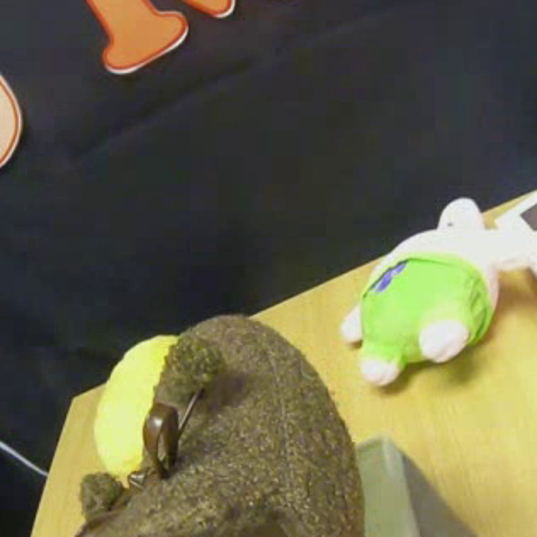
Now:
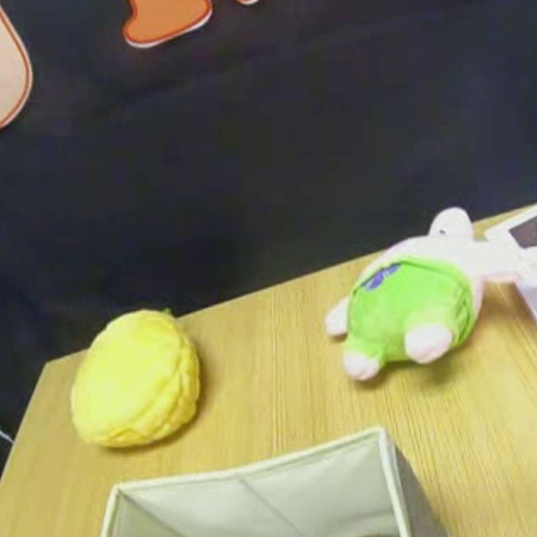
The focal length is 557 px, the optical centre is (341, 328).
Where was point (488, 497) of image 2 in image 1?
[522, 494]
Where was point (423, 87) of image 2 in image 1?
[412, 81]
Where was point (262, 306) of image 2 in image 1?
[279, 320]
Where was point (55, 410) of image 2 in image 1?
[84, 442]
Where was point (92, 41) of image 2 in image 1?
[74, 72]
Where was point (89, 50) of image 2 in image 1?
[72, 81]
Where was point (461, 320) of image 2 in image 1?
[477, 313]
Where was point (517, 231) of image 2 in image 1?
[528, 215]
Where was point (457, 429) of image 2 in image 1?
[486, 426]
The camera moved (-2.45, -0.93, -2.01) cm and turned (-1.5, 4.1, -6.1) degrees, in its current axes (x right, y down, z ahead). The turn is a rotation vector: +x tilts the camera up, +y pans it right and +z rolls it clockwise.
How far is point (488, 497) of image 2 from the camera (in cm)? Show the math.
Same point in image 1: (522, 494)
Lens distortion: too large to triangulate
Depth ≈ 41.8 cm
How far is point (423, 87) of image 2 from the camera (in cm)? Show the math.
Same point in image 1: (412, 81)
Lens distortion: too large to triangulate
Depth ≈ 66.6 cm
